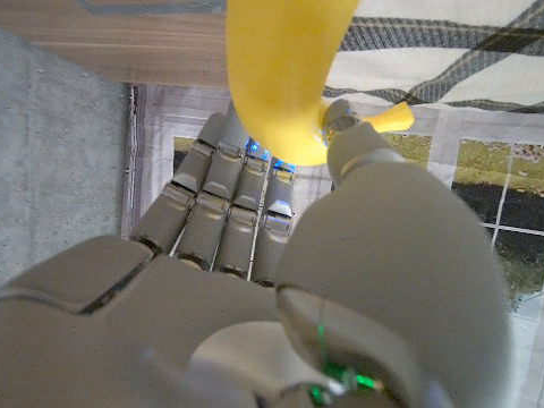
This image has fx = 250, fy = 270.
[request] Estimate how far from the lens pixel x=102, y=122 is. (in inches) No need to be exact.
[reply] I'd say 23 in.
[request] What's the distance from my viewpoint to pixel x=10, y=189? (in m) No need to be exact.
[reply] The depth is 0.41 m.
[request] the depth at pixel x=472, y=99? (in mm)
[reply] It's about 388 mm away.
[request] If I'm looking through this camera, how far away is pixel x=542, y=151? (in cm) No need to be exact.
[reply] 43 cm from the camera.
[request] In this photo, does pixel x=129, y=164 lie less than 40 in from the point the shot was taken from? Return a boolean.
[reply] True
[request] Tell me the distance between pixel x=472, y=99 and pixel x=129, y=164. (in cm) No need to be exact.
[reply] ~67 cm
